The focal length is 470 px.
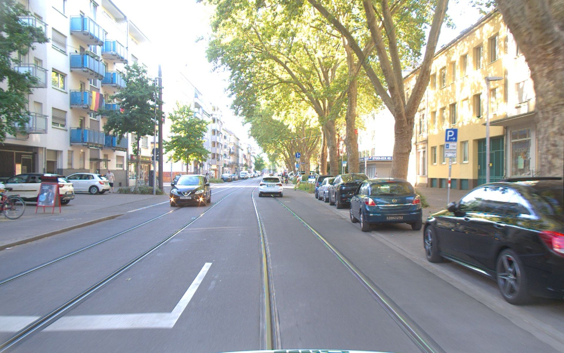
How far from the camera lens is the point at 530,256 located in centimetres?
541

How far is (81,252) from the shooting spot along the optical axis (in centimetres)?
965

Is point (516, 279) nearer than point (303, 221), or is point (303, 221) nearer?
point (516, 279)

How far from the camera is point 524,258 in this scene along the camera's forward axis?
554cm

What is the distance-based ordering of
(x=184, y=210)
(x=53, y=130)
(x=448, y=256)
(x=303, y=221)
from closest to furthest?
(x=448, y=256) → (x=303, y=221) → (x=184, y=210) → (x=53, y=130)

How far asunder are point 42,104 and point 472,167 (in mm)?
32446

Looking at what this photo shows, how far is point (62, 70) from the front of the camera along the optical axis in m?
35.5

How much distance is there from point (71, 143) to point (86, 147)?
3.75 ft

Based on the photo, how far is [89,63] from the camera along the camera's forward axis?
3714 cm

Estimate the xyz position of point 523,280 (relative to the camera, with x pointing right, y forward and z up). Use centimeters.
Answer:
(280, 560, -120)

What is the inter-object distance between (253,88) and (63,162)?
55.3 feet

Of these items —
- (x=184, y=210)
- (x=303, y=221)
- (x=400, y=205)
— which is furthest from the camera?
(x=184, y=210)

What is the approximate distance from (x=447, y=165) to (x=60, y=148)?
3296cm

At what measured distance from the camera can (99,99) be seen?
1463 inches

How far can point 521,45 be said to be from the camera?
30.1ft

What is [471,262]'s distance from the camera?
739 centimetres

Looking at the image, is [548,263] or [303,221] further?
[303,221]

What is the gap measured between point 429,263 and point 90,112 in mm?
36204

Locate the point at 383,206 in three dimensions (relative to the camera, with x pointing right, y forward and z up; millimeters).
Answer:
(2664, 13024, -874)

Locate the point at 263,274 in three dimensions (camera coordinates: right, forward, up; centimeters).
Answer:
(-37, 743, -151)

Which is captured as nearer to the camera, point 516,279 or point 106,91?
point 516,279

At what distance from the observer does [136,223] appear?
51.0 ft

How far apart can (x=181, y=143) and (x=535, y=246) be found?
5579 centimetres
